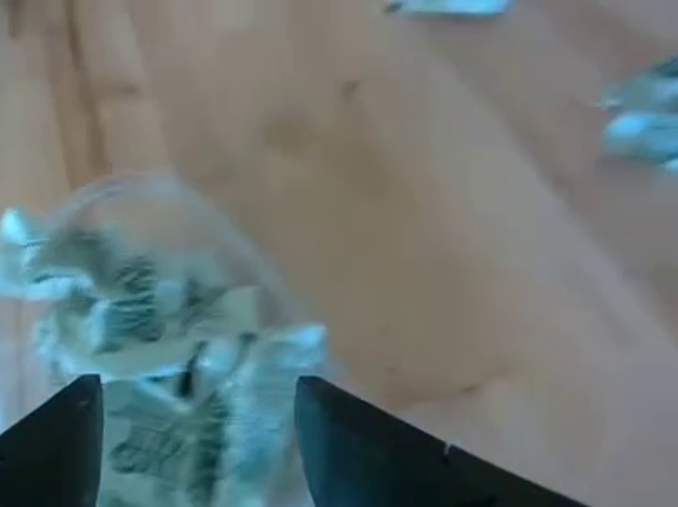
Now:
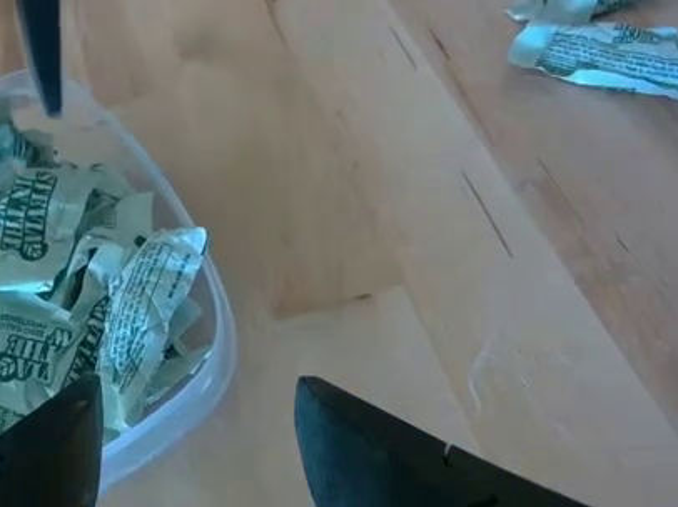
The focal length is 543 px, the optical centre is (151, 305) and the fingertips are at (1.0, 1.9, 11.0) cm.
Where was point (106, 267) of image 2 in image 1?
[217, 363]
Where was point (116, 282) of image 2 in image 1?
[235, 380]
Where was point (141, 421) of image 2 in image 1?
out of view
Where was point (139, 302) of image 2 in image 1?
[263, 401]
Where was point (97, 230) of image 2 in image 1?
[203, 323]
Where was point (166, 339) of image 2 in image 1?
[288, 438]
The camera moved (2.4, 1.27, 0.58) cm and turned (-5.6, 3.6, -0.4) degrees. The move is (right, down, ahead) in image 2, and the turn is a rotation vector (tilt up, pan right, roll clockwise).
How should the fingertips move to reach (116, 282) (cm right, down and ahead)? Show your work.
Match in image 1: (235, 380)
Lens distortion: small
Without the rotation = (235, 380) rotated by (5.6, -3.6, 0.4) degrees = (199, 327)
Shift in x = 199 - 116 = 83 px
Pixels from centre = 199 - 151 = 48 px
Depth = (focal length * move right - pixels from centre * move ahead) / shift = (543 * 2.4 - 48 * 0.58) / 83 = (1303.2 - 27.84) / 83 = 1275.36 / 83 = 15.4 cm
Right of the camera = (x - centre x) * depth / focal length = (116 - 151) * 15.4 / 543 = -1.0 cm
Down from the camera = (y - centre y) * depth / focal length = (282 - 305) * 15.4 / 543 = -0.7 cm
Offset = (right, down, depth) - fingertips = (-1.0, -0.7, 15.4) - (1.0, 1.9, 11.0) = (-2.0, -2.6, 4.4) cm
Between the fingers? no
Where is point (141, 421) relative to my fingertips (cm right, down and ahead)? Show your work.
Match in image 1: out of view, so can't triangulate
Estimated depth: about 13.8 cm
Right of the camera = (x - centre x) * depth / focal length = (141 - 151) * 13.8 / 543 = -0.3 cm
Down from the camera = (y - centre y) * depth / focal length = (421 - 305) * 13.8 / 543 = 2.9 cm
Offset = (right, down, depth) - fingertips = (-0.3, 2.9, 13.8) - (1.0, 1.9, 11.0) = (-1.3, 1.0, 2.8) cm
Between the fingers? no
